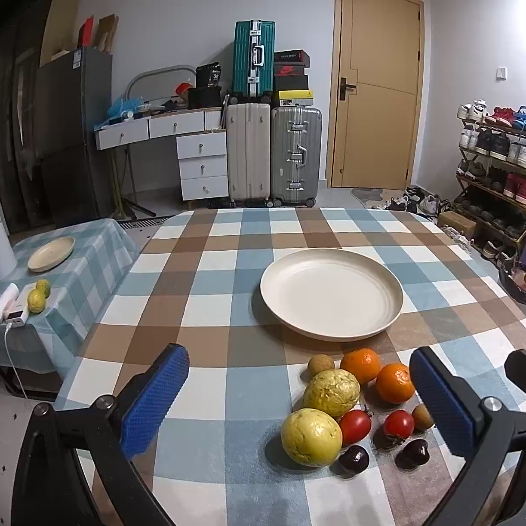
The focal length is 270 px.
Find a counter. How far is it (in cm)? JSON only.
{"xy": [219, 275], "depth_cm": 46.6}
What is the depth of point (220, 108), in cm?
160.8
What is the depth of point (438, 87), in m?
2.121
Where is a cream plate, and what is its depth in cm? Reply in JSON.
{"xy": [331, 297], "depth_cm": 42.3}
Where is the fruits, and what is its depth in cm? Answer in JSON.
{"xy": [349, 404], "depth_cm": 23.1}
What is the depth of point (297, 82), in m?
1.641
